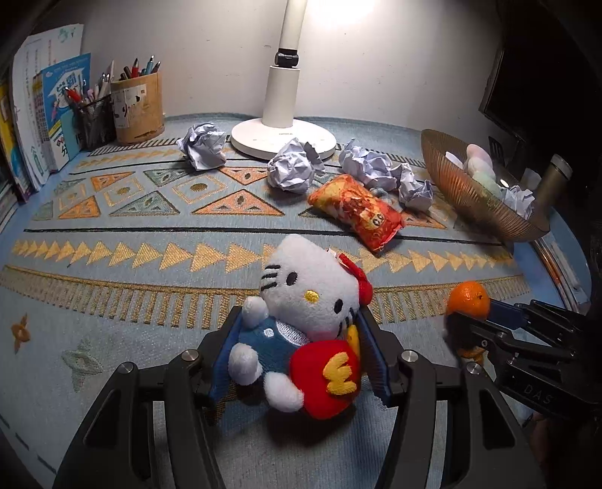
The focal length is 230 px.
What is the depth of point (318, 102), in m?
0.362
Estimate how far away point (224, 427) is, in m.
0.092
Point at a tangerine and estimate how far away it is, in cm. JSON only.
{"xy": [469, 298], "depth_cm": 13.4}
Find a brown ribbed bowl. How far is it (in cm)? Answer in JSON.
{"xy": [471, 199], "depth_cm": 21.2}
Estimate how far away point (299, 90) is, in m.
0.341
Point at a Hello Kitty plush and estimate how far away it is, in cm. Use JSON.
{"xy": [312, 294], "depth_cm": 10.3}
